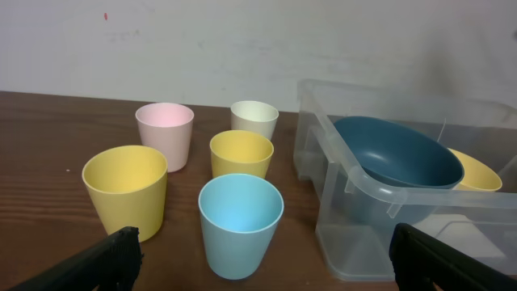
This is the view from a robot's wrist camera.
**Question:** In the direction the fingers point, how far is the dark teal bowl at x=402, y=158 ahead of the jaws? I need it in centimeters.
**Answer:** 28.0 cm

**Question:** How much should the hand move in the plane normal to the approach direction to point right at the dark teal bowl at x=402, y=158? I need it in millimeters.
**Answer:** 218 mm to the right, 121 mm down

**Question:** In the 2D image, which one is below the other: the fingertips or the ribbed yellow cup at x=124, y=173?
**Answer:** the fingertips

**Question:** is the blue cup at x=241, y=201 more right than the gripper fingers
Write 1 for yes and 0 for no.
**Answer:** 0

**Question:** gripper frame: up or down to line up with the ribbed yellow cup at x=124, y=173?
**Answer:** down

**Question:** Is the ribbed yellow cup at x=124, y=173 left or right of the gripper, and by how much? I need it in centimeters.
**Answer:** 15.2 cm to the left

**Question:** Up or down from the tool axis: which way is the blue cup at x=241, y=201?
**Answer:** down

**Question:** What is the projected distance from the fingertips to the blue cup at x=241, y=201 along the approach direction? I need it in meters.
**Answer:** 0.152 m

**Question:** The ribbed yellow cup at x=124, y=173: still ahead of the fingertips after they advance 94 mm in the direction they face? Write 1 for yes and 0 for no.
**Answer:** 1

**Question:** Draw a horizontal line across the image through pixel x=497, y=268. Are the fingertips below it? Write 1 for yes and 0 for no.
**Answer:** 0

